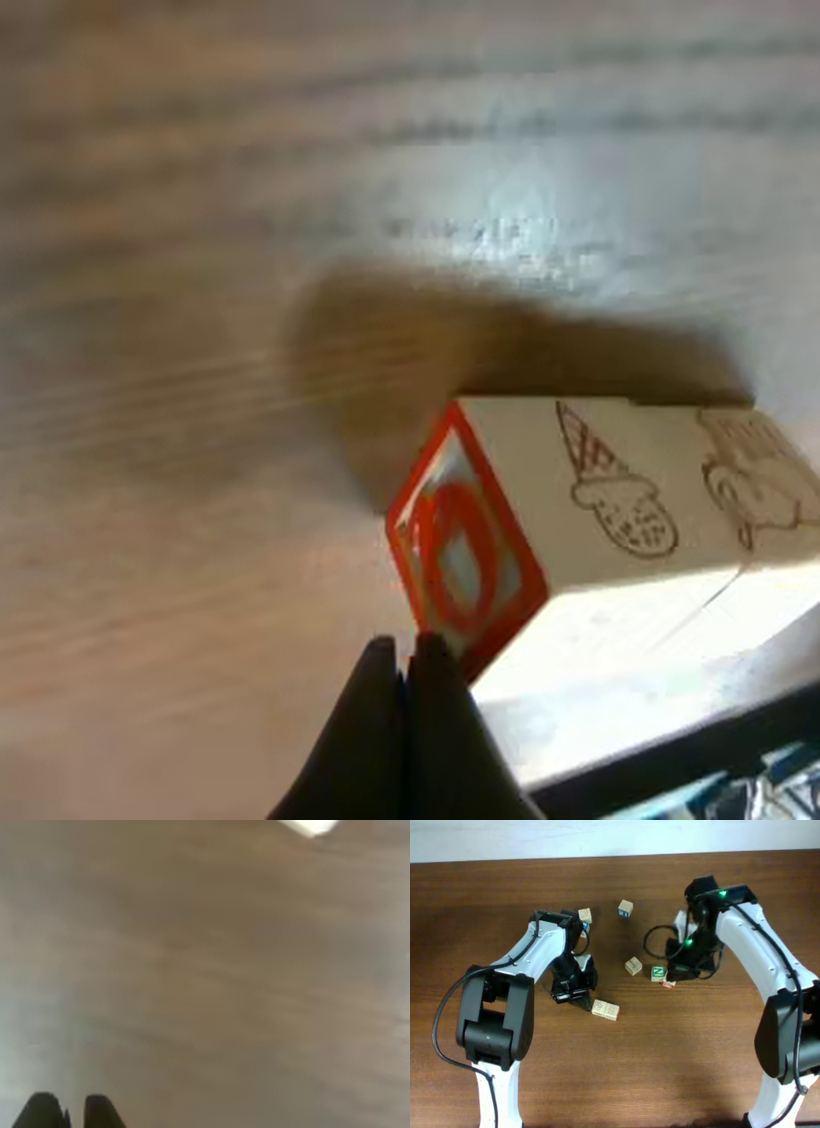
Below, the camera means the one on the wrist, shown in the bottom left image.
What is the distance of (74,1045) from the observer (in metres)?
0.25

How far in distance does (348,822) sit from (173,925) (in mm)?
62

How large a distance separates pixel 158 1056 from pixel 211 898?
0.07 m

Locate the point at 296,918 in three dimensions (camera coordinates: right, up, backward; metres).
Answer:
(0.026, 0.017, -0.189)

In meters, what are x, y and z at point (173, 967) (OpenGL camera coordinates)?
(-0.011, 0.002, -0.211)

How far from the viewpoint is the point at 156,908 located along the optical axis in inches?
7.77

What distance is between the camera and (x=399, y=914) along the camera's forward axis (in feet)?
0.59

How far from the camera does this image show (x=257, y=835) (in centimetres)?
17.5

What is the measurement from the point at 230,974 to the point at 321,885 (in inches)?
1.72

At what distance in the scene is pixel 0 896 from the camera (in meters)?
0.21

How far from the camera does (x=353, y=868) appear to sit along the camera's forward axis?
0.575 ft

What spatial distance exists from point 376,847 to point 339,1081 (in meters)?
0.09

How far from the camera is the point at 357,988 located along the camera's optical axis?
20.0cm

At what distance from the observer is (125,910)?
0.659 feet

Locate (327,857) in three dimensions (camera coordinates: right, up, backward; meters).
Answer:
(0.032, 0.032, -0.175)

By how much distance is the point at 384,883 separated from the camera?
6.94 inches

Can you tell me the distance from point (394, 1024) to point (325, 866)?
0.06 meters

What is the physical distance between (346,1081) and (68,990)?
3.93 inches
